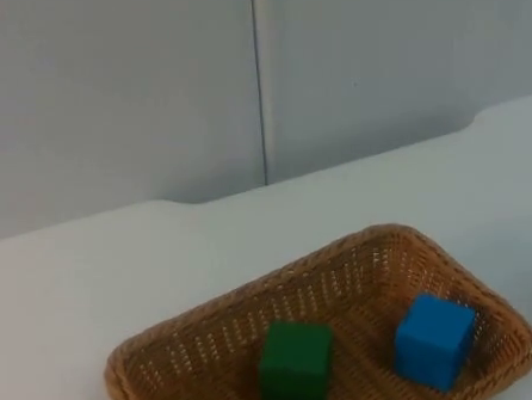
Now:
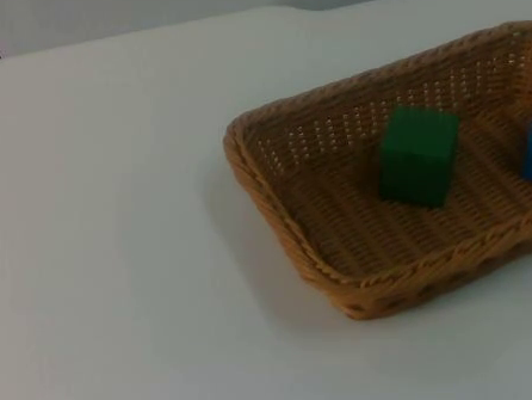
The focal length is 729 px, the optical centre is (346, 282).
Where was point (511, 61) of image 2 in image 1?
[375, 259]
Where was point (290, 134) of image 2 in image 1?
[172, 352]
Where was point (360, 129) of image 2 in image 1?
[241, 337]
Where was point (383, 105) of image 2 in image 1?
[261, 314]
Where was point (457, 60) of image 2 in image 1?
[326, 266]
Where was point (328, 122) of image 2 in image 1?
[209, 336]
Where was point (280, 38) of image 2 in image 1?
[160, 235]
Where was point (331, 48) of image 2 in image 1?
[209, 243]
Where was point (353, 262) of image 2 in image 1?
out of view
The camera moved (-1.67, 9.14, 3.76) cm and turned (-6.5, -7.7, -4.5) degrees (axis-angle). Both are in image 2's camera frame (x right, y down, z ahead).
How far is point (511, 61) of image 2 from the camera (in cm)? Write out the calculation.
Match in image 1: (375, 259)
Lens distortion: small
With the camera's turn undone = (375, 259) rotated by (6.5, 7.7, 4.5) degrees = (480, 181)
Disparity in y = 181 - 61 = 120 px
Pixels from centre = 181 - 282 = -101 px
Depth = (focal length × move down - pixels from centre × move ahead) / disparity = (729 × 9.14 - (-101) × 3.76) / 120 = (6663.06 - (-379.76)) / 120 = 7042.82 / 120 = 58.7 cm
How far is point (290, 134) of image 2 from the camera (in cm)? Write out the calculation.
Match in image 1: (172, 352)
Lens distortion: small
With the camera's turn undone = (172, 352) rotated by (6.5, 7.7, 4.5) degrees = (272, 259)
Disparity in y = 259 - 134 = 125 px
Pixels from centre = 259 - 282 = -23 px
Depth = (focal length × move down - pixels from centre × move ahead) / disparity = (729 × 9.14 - (-23) × 3.76) / 125 = (6663.06 - (-86.48)) / 125 = 6749.54 / 125 = 54.0 cm
